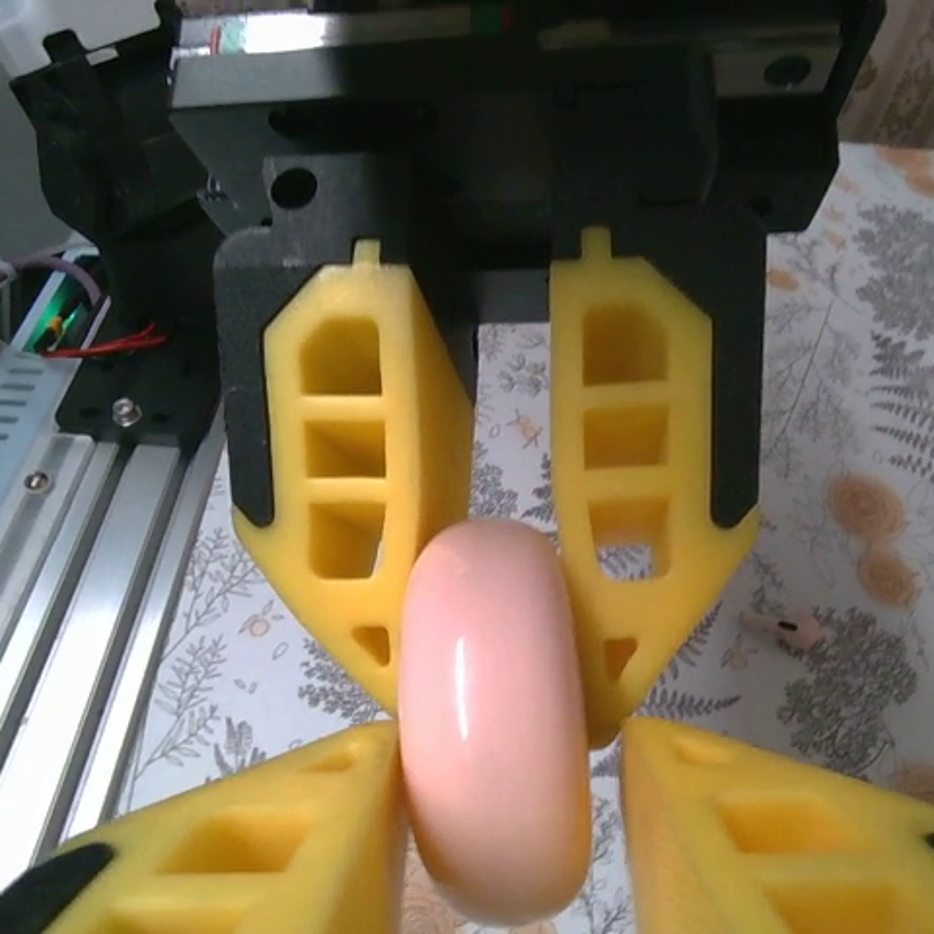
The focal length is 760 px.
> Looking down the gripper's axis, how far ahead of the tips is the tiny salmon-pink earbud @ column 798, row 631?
201 mm
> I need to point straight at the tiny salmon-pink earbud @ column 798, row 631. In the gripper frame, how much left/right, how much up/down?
right: 128 mm / down: 135 mm
